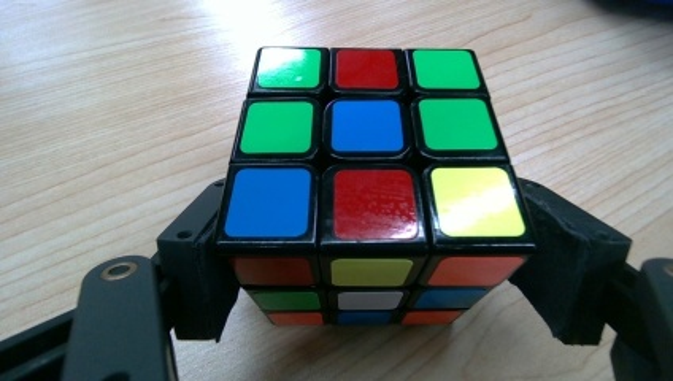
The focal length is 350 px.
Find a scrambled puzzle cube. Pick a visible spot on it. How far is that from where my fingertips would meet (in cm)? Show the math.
Where the fingertips would meet: pixel (365, 213), depth ≈ 11.4 cm
Scrambled puzzle cube: pixel (369, 150), depth ≈ 6.5 cm
Forward = object depth - fingertip depth = 6.5 - 11.4 = -4.9 cm
Right of the fingertips ≈ -0.3 cm
Down from the fingertips ≈ -1.5 cm
Total distance = sqrt(forward^2 + right^2 + down^2) = sqrt((-4.9)^2 + (-0.3)^2 + (-1.5)^2) = 5.1 cm
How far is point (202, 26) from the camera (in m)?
0.19
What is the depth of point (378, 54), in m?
0.08
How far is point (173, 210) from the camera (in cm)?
12.8
